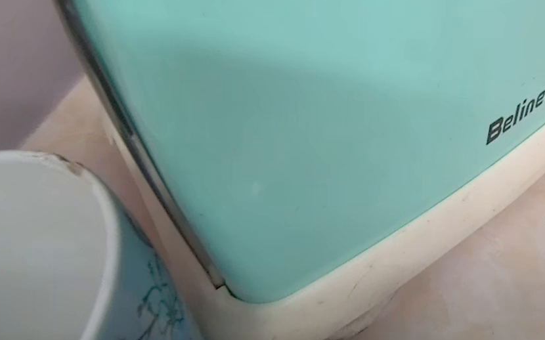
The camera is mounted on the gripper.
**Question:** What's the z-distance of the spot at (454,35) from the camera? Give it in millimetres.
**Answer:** 110 mm

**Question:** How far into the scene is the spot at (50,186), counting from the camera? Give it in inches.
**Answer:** 4.7 in

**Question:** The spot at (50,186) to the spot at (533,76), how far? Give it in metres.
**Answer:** 0.146 m

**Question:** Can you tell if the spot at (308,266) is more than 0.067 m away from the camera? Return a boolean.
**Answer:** true

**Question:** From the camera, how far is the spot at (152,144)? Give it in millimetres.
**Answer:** 108 mm

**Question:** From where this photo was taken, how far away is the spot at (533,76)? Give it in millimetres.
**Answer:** 139 mm

